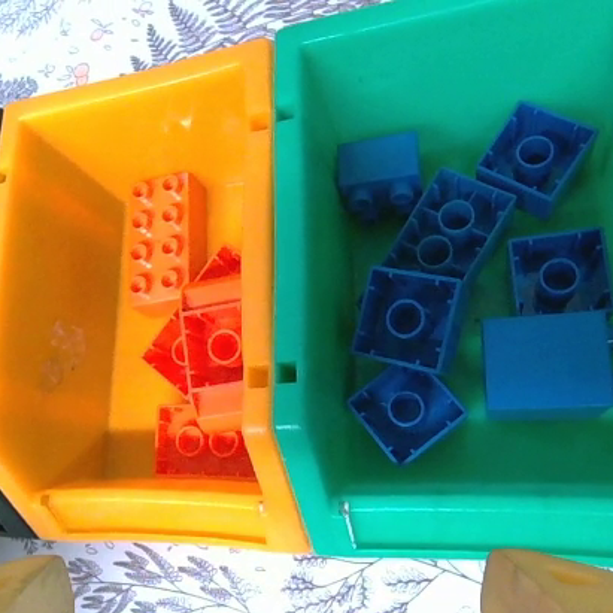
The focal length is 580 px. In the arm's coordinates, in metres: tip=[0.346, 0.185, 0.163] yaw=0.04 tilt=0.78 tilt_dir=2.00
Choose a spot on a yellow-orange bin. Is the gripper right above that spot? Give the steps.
Yellow-orange bin: pixel (64, 395)
Where the gripper would land: (394, 546)
Gap right in the image ≈ -0.136 m
Gap up in the image ≈ 0.063 m
Image right, in the arm's axes = (cos(yaw), sin(yaw)) = (cos(0.04), sin(0.04)) = (0.999, 0.040)
Image up, in the arm's axes = (-sin(yaw), cos(yaw)) = (-0.040, 0.999)
Move = gap right × image right + gap up × image up = -0.136 × (0.999, 0.040) + 0.063 × (-0.040, 0.999) = (-0.138, 0.057) m
New position = tip + move = (0.346, 0.185) + (-0.138, 0.057) = (0.208, 0.242) m
Distance to move = √((-0.138)² + 0.057²) = 0.149 m
Lined up (within 0.02 m)? 0.149 ≥ 0.02, so no
